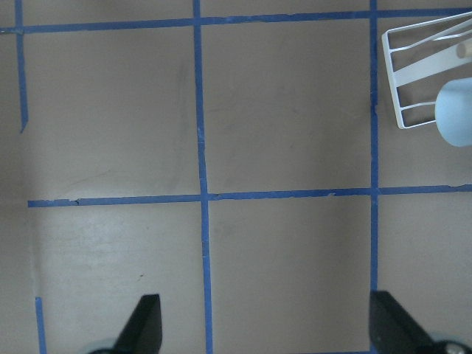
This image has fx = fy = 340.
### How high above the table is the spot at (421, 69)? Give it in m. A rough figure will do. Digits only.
0.06

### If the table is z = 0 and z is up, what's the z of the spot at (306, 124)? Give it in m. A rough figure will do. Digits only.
0.00

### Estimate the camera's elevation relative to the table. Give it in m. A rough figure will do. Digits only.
0.48

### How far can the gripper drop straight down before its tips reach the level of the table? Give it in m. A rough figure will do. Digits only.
0.32

